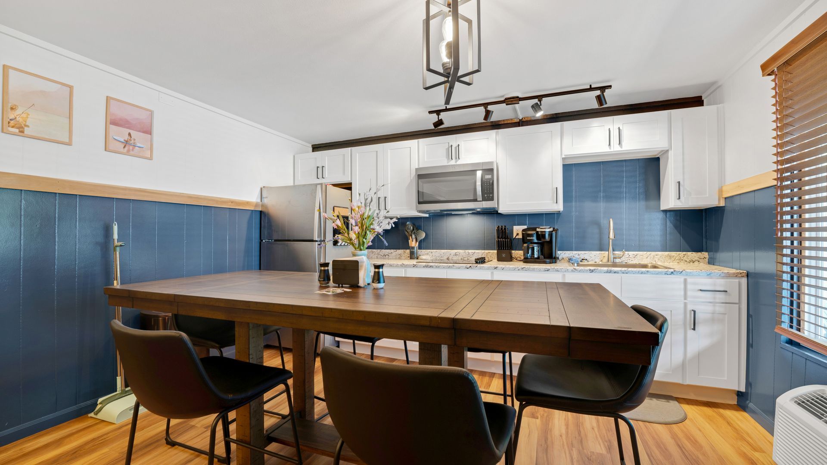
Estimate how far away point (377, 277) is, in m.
1.672
